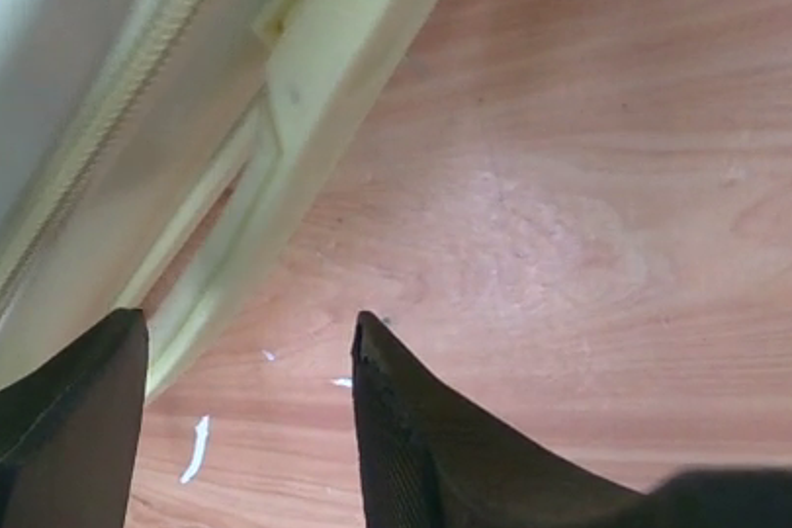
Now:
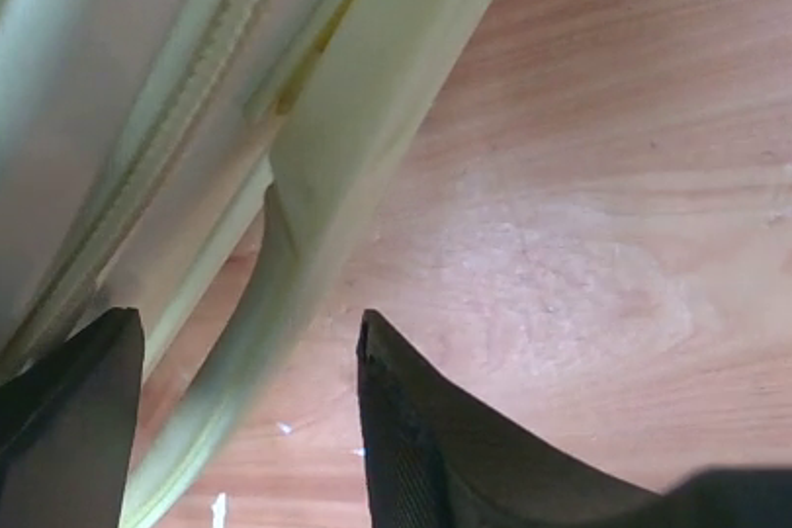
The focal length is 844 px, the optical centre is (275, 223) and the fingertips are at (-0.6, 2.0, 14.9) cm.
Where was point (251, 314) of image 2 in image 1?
[235, 210]
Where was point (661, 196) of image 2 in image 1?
[629, 154]
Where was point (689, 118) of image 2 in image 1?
[658, 83]
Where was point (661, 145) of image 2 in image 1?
[632, 107]
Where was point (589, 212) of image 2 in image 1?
[562, 165]
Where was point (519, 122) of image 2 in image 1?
[505, 77]
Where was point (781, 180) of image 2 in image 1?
[736, 146]
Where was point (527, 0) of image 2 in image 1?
out of view
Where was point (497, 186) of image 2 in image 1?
[481, 137]
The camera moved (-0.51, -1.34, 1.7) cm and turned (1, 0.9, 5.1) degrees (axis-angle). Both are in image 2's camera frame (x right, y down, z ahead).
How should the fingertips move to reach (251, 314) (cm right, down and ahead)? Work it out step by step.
Same point in image 1: (235, 210)
Lens distortion: small
Corrected for the turn = (235, 210) rotated by (-1, -0.9, -5.1) degrees = (221, 229)
Shift in y = 229 - 314 = -85 px
Pixels from centre = 229 - 223 = 6 px
Depth = (focal length * move down - pixels from centre * move ahead) / shift = (844 * (-1.34) - 6 * 1.7) / (-85) = (-1130.96 - 10.2) / (-85) = -1141.16 / (-85) = 13.4 cm
Right of the camera = (x - centre x) * depth / focal length = (251 - 275) * 13.4 / 844 = -0.4 cm
Down from the camera = (y - centre y) * depth / focal length = (314 - 223) * 13.4 / 844 = 1.4 cm
From the fingertips = (right, down, depth) - fingertips = (-0.4, 1.4, 13.4) - (-0.6, 2.0, 14.9) = (0.2, -0.6, -1.5) cm
Would the fingertips close on that exact spot? maybe
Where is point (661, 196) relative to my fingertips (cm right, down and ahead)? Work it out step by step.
Same point in image 1: (629, 154)
Lens distortion: small
Corrected for the turn = (629, 154) rotated by (-1, -0.9, -5.1) degrees = (606, 139)
Shift in y = 139 - 196 = -57 px
Pixels from centre = 139 - 223 = -84 px
Depth = (focal length * move down - pixels from centre * move ahead) / shift = (844 * (-1.34) - (-84) * 1.7) / (-57) = (-1130.96 - (-142.8)) / (-57) = -988.16 / (-57) = 17.3 cm
Right of the camera = (x - centre x) * depth / focal length = (661 - 275) * 17.3 / 844 = 7.9 cm
Down from the camera = (y - centre y) * depth / focal length = (196 - 223) * 17.3 / 844 = -0.6 cm
From the fingertips = (right, down, depth) - fingertips = (7.9, -0.6, 17.3) - (-0.6, 2.0, 14.9) = (8.5, -2.6, 2.4) cm
Would the fingertips close on that exact spot? no
